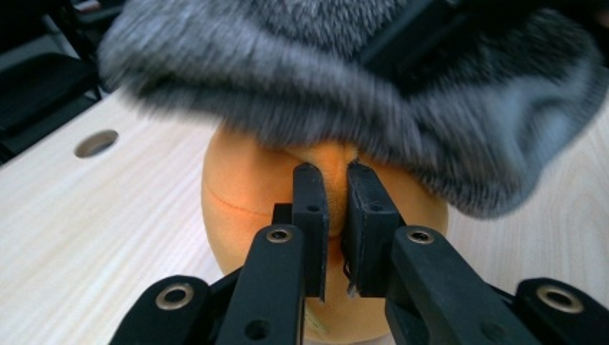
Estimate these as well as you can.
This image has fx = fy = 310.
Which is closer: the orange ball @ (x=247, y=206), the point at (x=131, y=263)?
the orange ball @ (x=247, y=206)
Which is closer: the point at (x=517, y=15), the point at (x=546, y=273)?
the point at (x=517, y=15)
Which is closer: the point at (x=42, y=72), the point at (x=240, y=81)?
the point at (x=240, y=81)
